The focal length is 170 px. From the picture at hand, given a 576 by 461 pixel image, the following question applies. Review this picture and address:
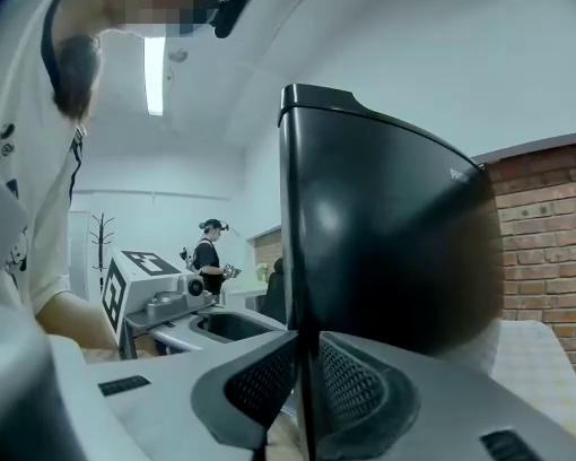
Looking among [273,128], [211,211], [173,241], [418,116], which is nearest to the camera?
[418,116]

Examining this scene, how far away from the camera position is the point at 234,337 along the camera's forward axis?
158 millimetres

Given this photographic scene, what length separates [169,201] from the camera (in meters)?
2.468

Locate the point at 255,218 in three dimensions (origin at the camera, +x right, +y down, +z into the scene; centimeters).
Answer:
(-45.5, -17.0, 241.6)

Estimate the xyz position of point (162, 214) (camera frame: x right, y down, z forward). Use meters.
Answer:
(-1.950, -0.286, 2.389)

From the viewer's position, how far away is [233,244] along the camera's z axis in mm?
2819

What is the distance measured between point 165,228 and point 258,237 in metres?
1.453

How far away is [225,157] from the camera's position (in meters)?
2.983

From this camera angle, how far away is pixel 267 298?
5.151ft

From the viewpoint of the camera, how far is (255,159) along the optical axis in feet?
8.448

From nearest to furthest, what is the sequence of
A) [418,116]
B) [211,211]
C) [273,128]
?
[418,116], [273,128], [211,211]

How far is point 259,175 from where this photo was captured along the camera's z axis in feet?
7.862

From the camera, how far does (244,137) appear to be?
2.825 meters

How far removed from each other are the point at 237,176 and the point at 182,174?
0.941m

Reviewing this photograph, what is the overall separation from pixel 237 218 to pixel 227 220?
178 millimetres

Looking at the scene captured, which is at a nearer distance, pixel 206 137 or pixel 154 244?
pixel 154 244

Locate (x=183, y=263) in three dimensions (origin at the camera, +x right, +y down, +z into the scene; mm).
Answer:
(-1611, 477, 2414)

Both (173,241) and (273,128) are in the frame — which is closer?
(273,128)

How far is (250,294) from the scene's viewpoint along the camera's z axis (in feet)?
5.949

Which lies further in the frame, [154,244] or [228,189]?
[228,189]

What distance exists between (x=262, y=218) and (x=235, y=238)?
2.991 ft

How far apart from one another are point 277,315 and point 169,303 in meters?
1.374

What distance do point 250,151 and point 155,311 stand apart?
123.76 inches
